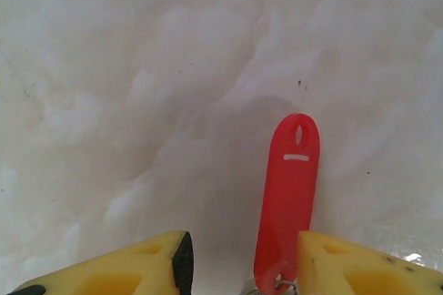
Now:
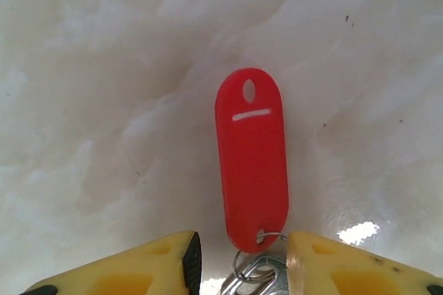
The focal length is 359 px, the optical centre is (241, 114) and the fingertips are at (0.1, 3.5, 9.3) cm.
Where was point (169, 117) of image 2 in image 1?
[147, 195]
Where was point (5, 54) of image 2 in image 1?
out of view
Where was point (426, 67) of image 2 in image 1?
[383, 118]
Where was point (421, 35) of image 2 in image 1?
[373, 88]
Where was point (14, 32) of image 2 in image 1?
[4, 134]
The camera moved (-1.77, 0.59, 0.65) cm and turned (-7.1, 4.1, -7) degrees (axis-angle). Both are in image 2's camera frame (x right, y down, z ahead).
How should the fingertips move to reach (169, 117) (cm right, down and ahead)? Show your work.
Same point in image 1: (147, 195)
Lens distortion: small
Without the rotation = (147, 195) rotated by (7.1, -4.1, 7) degrees = (114, 137)
Shift in x = 114 - 169 = -55 px
Pixels from centre = 114 - 241 = -127 px
Depth = (focal length * move right - pixels from centre * move ahead) / shift = (359 * (-1.77) - (-127) * 0.65) / (-55) = (-635.43 - (-82.55)) / (-55) = -552.88 / (-55) = 10.1 cm
Right of the camera = (x - centre x) * depth / focal length = (169 - 241) * 10.1 / 359 = -2.0 cm
Down from the camera = (y - centre y) * depth / focal length = (117 - 114) * 10.1 / 359 = 0.1 cm
From the fingertips = (right, down, depth) - fingertips = (-2.0, 0.1, 10.1) - (0.1, 3.5, 9.3) = (-2.1, -3.4, 0.8) cm
Between the fingers? no
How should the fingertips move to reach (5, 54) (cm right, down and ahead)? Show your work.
Same point in image 1: out of view, so can't triangulate
Depth ≈ 9.6 cm
Right of the camera = (x - centre x) * depth / focal length = (5 - 241) * 9.6 / 359 = -6.3 cm
Down from the camera = (y - centre y) * depth / focal length = (54 - 114) * 9.6 / 359 = -1.6 cm
From the fingertips = (right, down, depth) - fingertips = (-6.3, -1.6, 9.6) - (0.1, 3.5, 9.3) = (-6.4, -5.1, 0.3) cm
Between the fingers? no
